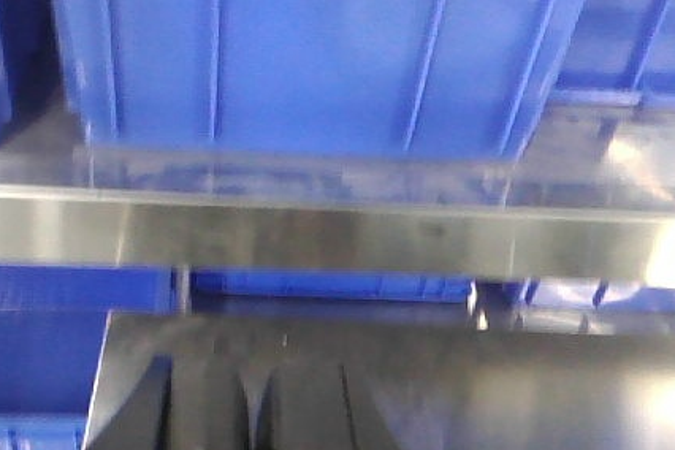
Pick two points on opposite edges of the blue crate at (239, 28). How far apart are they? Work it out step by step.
Actual size ≈ 28.7 cm
Endpoints: (57, 28), (572, 28)
Apparent size = 572 - 57 = 515 px
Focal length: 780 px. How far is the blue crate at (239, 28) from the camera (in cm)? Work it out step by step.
Depth = focal length * actual size / apparent size = 780 * 28.7 / 515 = 43.5 cm
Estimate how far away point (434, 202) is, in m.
0.479
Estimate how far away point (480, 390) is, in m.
0.498
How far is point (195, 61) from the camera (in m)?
0.430
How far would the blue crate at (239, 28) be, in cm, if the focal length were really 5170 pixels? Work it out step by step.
Depth = focal length * actual size / apparent size = 5170 * 28.7 / 515 = 288.1 cm
